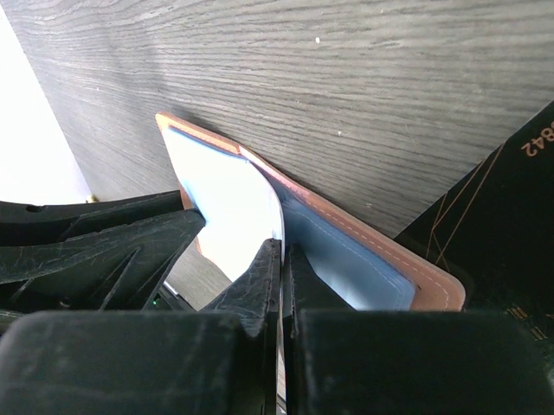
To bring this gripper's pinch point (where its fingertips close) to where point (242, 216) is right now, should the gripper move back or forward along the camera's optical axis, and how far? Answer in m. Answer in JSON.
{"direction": "forward", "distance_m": 0.029}

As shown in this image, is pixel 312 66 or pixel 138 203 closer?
pixel 312 66

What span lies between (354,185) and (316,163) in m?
0.02

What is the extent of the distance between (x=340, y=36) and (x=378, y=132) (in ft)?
0.09

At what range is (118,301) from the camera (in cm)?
20.7

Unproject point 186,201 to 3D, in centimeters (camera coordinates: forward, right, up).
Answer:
(21.8, -5.2, 0.4)

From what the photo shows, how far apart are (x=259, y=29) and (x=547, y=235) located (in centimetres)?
9.6

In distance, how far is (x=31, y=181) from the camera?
0.57 meters

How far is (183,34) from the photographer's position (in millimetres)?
153

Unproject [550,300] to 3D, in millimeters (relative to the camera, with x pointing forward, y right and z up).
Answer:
(80, 61, -21)

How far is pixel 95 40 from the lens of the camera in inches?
9.42

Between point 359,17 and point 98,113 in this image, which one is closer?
point 359,17

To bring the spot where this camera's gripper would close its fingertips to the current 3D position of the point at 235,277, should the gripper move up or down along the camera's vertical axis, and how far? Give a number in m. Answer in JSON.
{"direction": "down", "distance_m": 0.024}

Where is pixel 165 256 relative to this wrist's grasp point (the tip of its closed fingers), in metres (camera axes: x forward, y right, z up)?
(0.063, -0.065, -0.010)

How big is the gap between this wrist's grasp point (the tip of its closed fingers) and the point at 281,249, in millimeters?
16

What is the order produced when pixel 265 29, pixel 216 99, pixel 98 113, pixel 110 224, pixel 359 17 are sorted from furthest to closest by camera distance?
1. pixel 98 113
2. pixel 110 224
3. pixel 216 99
4. pixel 265 29
5. pixel 359 17

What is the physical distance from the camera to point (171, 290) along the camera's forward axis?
0.42 m

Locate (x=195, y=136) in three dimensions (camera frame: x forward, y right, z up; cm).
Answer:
(17.9, -3.9, 3.4)

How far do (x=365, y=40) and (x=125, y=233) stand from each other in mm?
154

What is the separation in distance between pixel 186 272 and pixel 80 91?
185 mm

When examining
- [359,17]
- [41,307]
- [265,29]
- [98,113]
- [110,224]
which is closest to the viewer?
[359,17]

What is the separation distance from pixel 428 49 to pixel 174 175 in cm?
19.0

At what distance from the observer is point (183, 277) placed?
13.94 inches

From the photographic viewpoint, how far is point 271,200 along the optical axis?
0.15 metres

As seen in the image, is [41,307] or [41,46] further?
[41,46]

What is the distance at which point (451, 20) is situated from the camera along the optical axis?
71mm

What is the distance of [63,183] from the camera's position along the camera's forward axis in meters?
0.60
